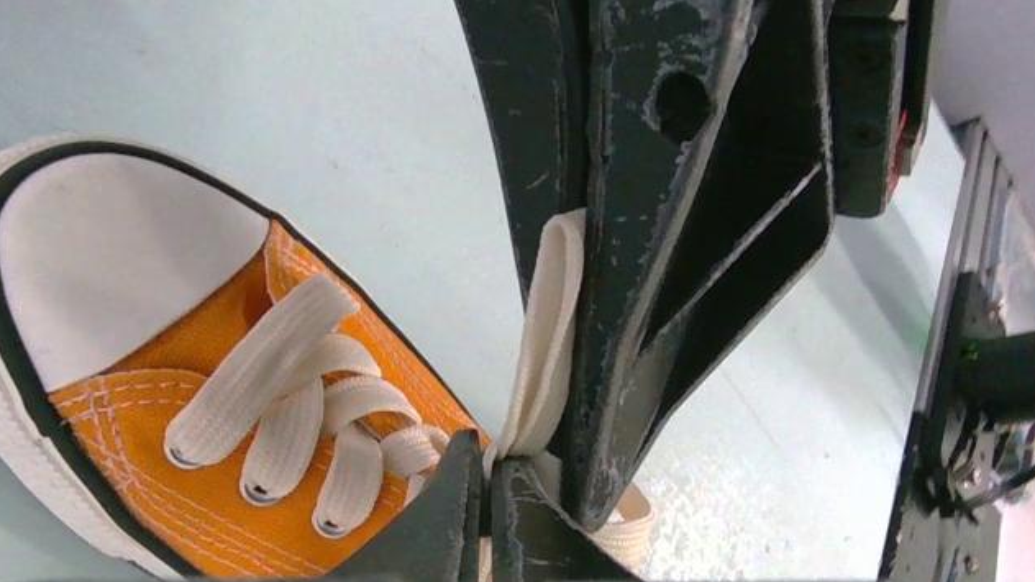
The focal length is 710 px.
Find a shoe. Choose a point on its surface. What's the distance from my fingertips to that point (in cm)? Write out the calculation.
Where the fingertips would meet: at (488, 451), depth: about 14.9 cm
Shoe: at (197, 391), depth: about 14.0 cm
Forward = object depth - fingertip depth = 14.0 - 14.9 = -0.9 cm
Right of the fingertips: about -5.8 cm
Down from the fingertips: about -1.3 cm
Distance = sqrt(forward^2 + right^2 + down^2) = sqrt((-0.9)^2 + (-5.8)^2 + (-1.3)^2) = 6.0 cm
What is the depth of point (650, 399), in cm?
13.6
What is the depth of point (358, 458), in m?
0.153
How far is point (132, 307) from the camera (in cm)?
14.0
